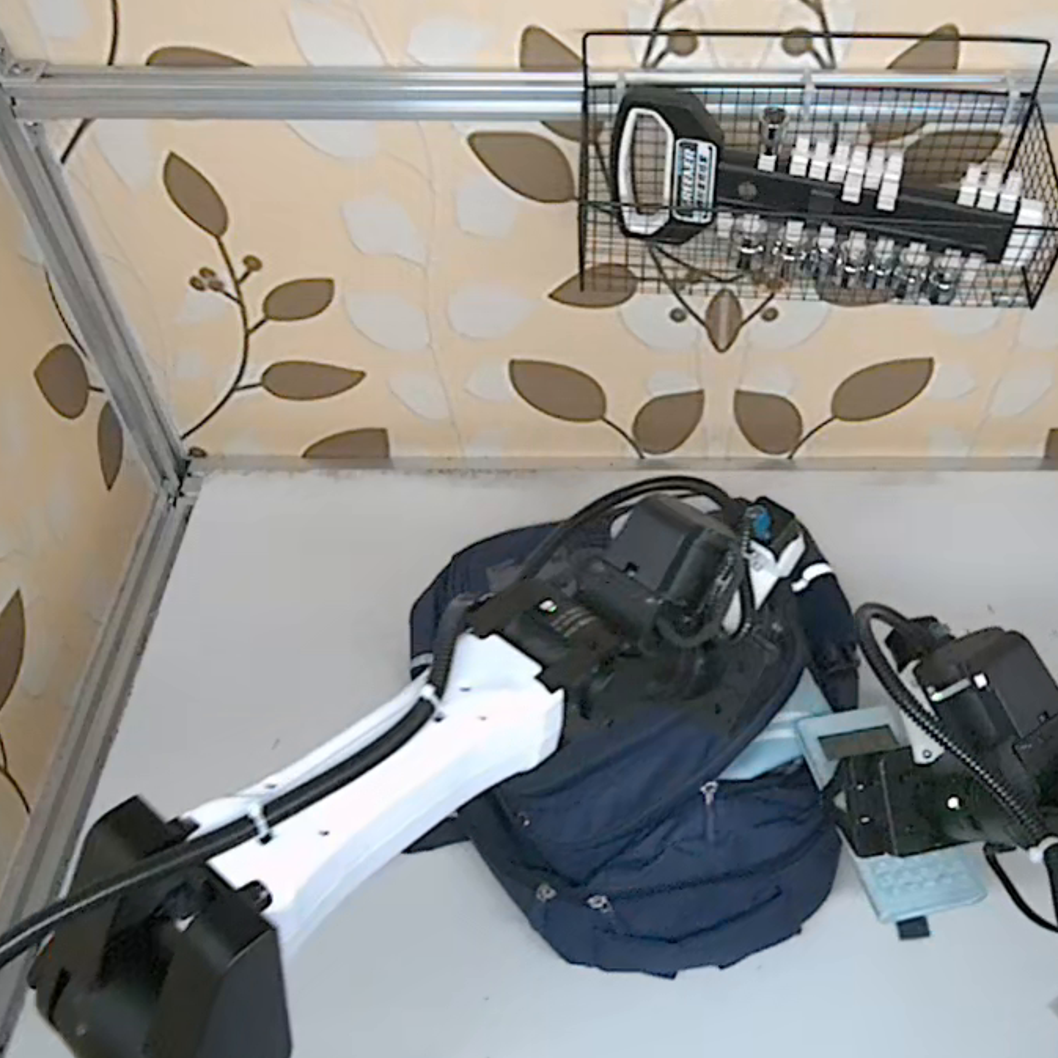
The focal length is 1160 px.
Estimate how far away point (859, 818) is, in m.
0.740
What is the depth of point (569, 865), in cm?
86.5
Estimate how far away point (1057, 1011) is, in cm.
86.4
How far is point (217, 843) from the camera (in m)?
0.458
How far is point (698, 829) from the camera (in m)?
0.818
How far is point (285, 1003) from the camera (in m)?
0.479
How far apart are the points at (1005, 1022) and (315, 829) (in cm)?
60.0
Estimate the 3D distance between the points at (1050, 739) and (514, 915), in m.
0.443
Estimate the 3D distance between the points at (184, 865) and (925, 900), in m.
0.497
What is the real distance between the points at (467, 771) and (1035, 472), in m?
0.897
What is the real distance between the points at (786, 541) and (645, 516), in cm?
13.4
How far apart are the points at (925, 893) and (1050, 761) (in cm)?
19.0
